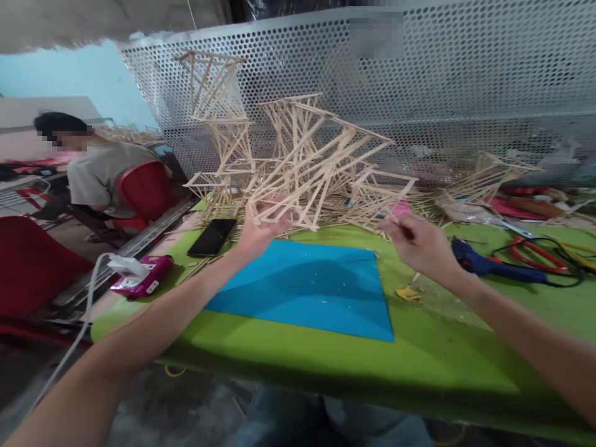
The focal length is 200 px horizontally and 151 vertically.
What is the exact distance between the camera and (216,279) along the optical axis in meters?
0.293

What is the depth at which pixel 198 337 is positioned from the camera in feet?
0.899

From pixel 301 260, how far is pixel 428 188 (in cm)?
56.3

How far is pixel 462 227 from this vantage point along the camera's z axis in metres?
0.512

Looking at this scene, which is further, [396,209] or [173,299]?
[396,209]

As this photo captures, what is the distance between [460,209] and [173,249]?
0.754m

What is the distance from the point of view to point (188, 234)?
483 mm

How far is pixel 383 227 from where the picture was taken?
31.7 centimetres

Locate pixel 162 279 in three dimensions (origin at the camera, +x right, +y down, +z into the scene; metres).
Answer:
(-0.267, 0.146, 0.361)

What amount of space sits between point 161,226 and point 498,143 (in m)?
1.135

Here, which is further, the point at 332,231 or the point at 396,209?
the point at 396,209

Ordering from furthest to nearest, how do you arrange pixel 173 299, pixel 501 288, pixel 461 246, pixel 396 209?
pixel 396 209 → pixel 461 246 → pixel 501 288 → pixel 173 299

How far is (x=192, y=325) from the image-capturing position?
0.286 metres

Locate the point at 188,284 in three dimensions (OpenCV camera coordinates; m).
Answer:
(-0.162, 0.119, 0.273)

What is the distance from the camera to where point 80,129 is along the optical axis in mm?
1020

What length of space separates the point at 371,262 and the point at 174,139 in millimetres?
722

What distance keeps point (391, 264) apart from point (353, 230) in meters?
0.134

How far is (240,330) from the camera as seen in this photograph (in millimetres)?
283

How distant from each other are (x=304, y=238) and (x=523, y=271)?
0.388m

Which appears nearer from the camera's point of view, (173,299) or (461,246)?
(173,299)

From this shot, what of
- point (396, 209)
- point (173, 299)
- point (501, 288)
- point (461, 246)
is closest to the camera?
point (173, 299)

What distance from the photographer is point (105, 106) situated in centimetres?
160.4

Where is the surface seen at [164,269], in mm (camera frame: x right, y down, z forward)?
(-272, 125, 372)
